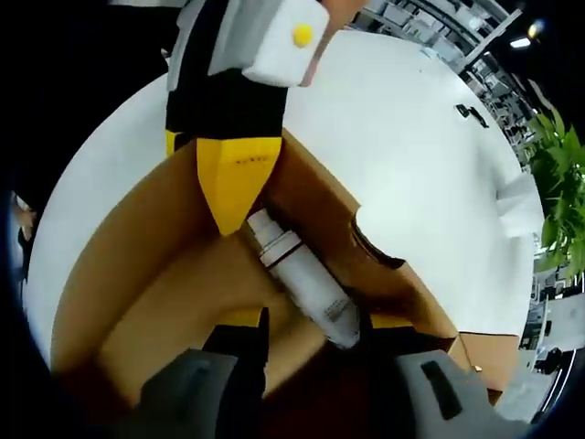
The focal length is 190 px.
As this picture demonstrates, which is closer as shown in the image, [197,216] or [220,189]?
[220,189]

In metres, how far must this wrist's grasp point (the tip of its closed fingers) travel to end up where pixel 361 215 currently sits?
0.091

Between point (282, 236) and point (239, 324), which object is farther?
point (282, 236)

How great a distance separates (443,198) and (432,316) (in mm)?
220

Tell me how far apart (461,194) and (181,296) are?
38.9 centimetres

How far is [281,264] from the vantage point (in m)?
0.118

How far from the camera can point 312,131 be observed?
7.56 inches

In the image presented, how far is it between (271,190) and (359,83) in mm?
275

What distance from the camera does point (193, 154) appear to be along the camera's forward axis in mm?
68

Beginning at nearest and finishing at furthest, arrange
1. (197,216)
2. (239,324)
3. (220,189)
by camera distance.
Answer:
(220,189), (239,324), (197,216)

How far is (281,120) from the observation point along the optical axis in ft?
0.211

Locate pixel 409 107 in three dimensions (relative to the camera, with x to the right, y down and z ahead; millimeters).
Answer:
(189, -209, 266)

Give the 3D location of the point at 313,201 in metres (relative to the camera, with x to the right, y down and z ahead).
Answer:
(0.004, -0.010, 0.087)

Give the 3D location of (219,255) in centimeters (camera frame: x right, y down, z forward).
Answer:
(-6.5, 2.5, 13.6)

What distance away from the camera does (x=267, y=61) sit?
3.9 cm

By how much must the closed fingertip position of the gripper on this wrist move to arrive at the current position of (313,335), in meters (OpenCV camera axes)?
(-0.005, 0.034, 0.007)

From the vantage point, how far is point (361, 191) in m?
0.185

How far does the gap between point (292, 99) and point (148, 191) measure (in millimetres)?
203

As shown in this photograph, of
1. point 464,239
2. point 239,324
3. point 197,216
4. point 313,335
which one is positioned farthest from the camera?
point 464,239

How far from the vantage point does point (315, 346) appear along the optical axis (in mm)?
132

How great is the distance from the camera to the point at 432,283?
0.180 m

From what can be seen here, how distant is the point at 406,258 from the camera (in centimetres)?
17.9

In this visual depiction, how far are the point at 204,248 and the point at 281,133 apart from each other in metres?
0.111

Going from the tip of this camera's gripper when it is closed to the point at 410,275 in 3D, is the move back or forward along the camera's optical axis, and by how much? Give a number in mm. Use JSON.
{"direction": "back", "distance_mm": 58}

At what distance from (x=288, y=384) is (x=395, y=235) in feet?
0.568

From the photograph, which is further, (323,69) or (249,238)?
(323,69)

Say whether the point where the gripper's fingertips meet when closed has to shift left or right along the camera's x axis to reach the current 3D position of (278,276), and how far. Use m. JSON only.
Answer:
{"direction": "left", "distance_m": 0.029}
